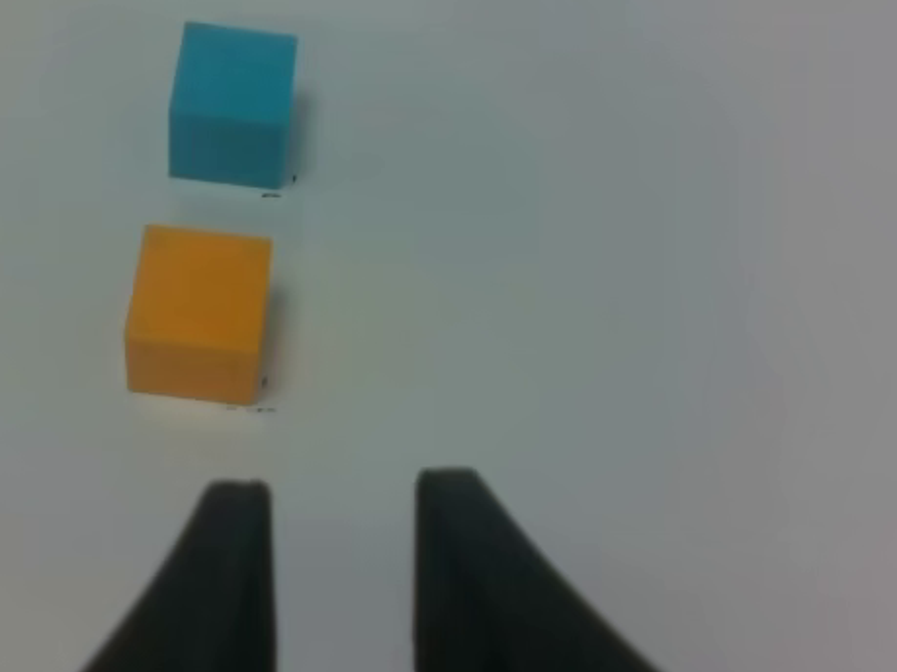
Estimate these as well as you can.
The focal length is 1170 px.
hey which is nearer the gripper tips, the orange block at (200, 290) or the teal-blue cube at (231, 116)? the orange block
